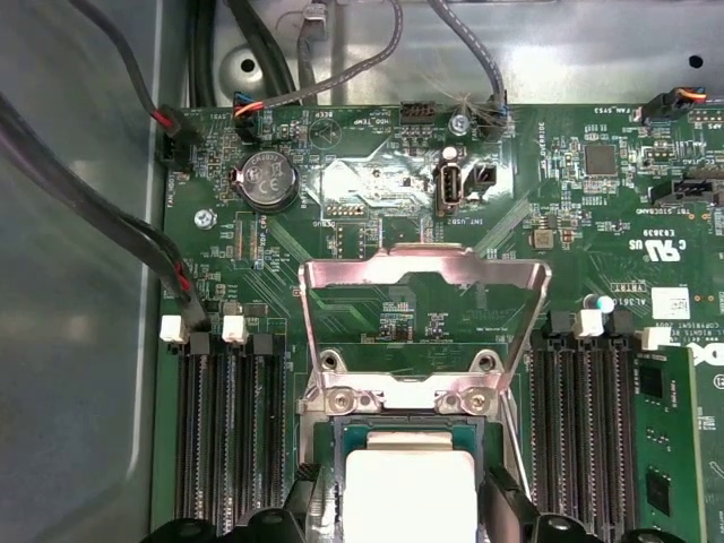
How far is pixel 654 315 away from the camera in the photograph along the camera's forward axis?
0.521 feet

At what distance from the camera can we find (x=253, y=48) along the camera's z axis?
18.7cm

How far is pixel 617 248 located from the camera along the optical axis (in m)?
0.16

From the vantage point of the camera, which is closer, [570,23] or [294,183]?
[294,183]

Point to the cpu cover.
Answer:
(421, 275)

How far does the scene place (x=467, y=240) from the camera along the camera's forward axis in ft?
0.54

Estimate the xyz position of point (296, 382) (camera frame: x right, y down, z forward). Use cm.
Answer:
(-2.3, 3.8, 15.8)

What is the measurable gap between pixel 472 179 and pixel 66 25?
0.418 ft

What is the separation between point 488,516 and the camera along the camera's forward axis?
135mm

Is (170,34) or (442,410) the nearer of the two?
(442,410)

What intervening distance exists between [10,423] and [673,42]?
260 millimetres

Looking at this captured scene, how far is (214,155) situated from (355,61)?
2.86 inches

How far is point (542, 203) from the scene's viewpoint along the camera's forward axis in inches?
6.45

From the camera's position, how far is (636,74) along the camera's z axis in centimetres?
18.3

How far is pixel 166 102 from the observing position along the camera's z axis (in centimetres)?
17.3

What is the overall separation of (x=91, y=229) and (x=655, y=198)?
7.39 inches

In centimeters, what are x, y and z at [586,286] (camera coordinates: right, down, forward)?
(8.1, 0.4, 16.0)
